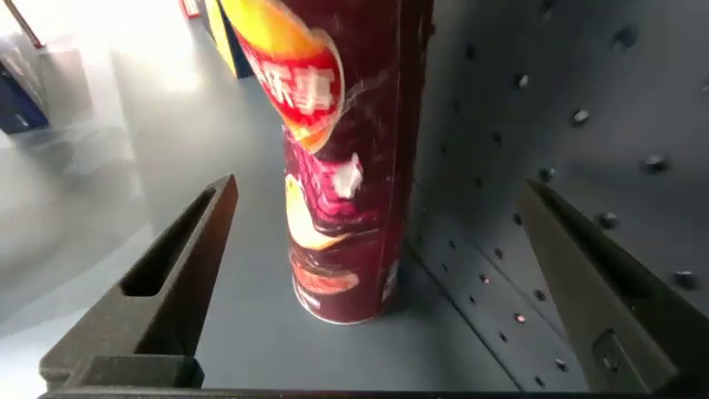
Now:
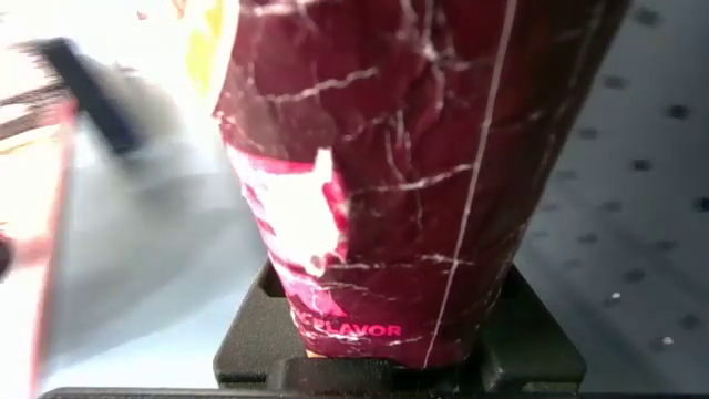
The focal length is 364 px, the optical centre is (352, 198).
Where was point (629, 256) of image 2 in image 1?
[450, 227]
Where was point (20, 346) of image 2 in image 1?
out of view
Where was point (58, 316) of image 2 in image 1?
out of view
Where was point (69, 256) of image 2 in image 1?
out of view
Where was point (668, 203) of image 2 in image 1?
[464, 181]
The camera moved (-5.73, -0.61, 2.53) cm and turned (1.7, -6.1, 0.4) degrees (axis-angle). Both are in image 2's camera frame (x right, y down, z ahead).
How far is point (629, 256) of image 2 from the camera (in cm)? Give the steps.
In image 1: (450, 227)
Lens distortion: small
Corrected for the turn = (450, 227) rotated by (-1.7, 6.1, -0.4) degrees = (494, 238)
Parallax in x = 494 - 629 = -135 px
Pixels from centre = 494 - 352 = 142 px
Depth = (focal length · move right - pixels from centre · move ahead) / parallax = (364 · (-5.73) - 142 · 2.53) / (-135) = (-2085.72 - 359.26) / (-135) = -2444.98 / (-135) = 18.1 cm
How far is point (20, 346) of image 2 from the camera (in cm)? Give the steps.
In image 1: out of view, so can't triangulate
Depth ≈ 22.1 cm
